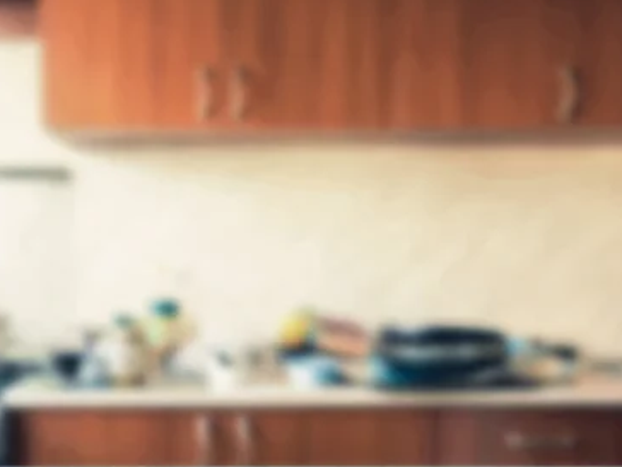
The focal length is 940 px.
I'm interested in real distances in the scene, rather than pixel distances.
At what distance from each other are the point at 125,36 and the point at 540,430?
1.50 m

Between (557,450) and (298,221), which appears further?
(298,221)

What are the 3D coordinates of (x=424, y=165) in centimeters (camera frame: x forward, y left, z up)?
(291, -35, 21)

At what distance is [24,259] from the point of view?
289cm

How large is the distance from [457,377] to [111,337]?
2.94ft

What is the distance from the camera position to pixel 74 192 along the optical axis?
288cm

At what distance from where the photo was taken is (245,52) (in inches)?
102

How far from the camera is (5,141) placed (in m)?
2.88

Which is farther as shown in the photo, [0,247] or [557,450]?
[0,247]

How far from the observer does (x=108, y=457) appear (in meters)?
2.31

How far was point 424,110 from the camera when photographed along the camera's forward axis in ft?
8.53

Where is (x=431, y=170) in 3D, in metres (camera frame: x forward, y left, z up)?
(2.91, -0.37, 0.19)

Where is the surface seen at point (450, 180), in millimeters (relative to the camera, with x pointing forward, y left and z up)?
(2913, -426, 162)

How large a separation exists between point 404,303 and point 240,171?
0.65 meters

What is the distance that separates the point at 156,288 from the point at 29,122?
0.64 meters

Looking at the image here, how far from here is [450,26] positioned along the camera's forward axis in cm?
261

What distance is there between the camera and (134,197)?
2875 mm

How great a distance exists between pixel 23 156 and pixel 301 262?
3.00 feet

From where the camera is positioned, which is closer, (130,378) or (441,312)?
(130,378)

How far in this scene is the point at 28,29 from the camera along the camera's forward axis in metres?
2.90

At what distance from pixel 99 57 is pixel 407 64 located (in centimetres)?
84
